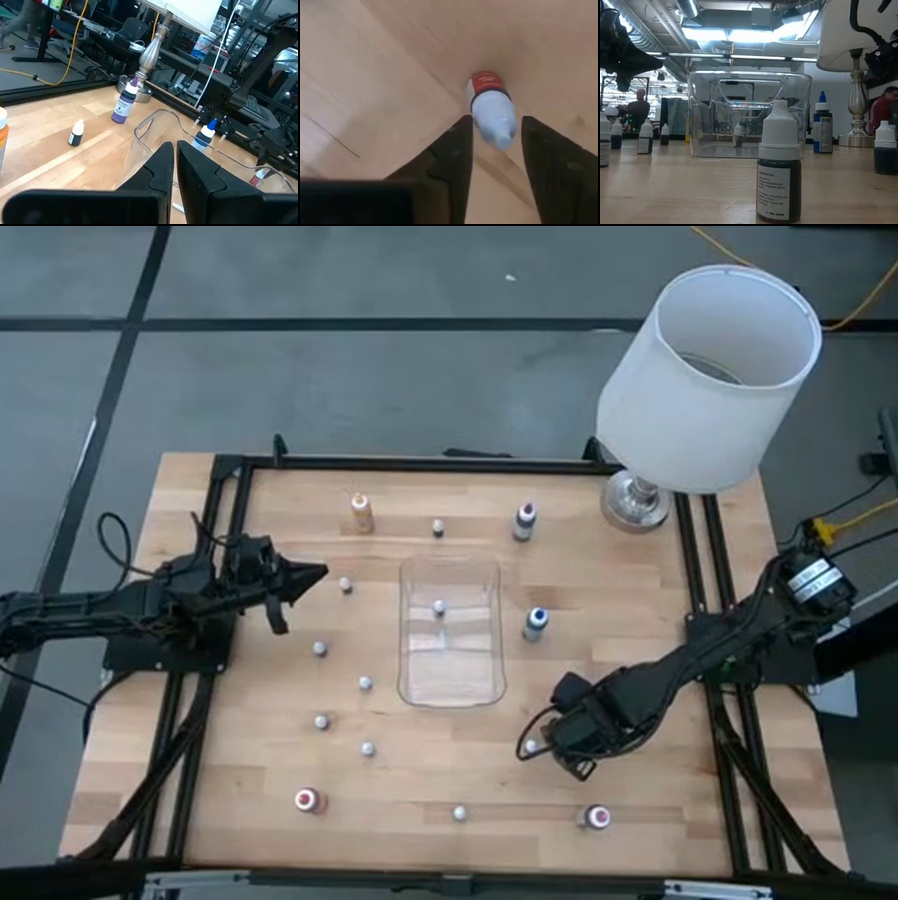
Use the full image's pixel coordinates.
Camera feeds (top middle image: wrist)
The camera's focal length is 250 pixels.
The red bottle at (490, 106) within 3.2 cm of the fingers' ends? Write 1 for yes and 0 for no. 1
